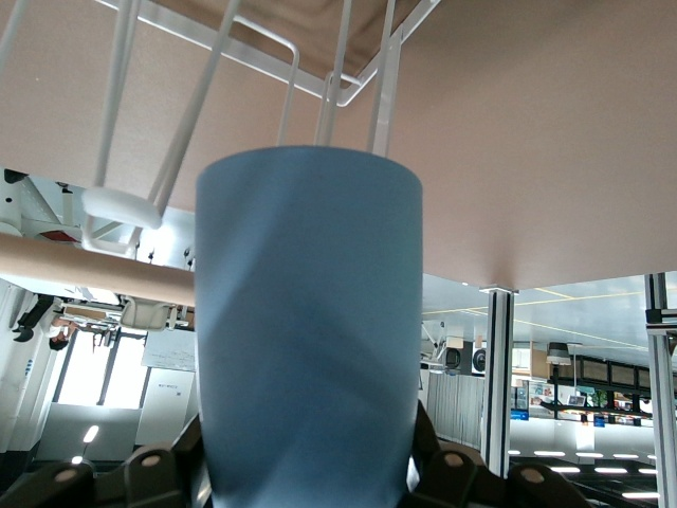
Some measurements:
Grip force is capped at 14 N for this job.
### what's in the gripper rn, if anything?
It's got a blue cup between its fingers.

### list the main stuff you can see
blue cup, black gripper fingers, tan tabletop, white wire rack, metal posts, a person, window, lights

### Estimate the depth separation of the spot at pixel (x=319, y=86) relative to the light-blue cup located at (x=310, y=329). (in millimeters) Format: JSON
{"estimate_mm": 182}

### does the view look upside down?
Yes, it's inverted

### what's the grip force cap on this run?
The grip force cap is 14 N.

